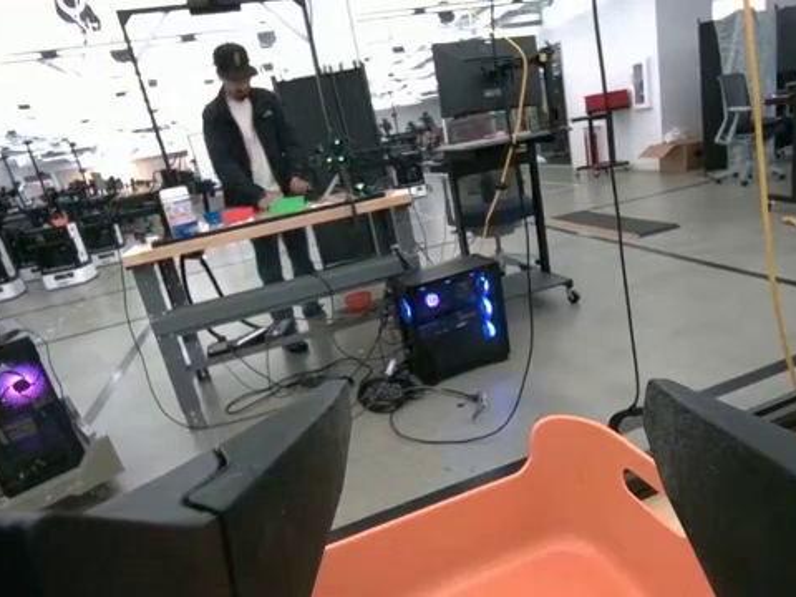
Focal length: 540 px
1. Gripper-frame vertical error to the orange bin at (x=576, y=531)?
17.4 centimeters down
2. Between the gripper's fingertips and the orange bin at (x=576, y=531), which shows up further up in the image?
the gripper's fingertips
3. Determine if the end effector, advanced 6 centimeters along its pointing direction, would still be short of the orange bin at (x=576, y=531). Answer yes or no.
yes
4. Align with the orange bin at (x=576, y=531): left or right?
right
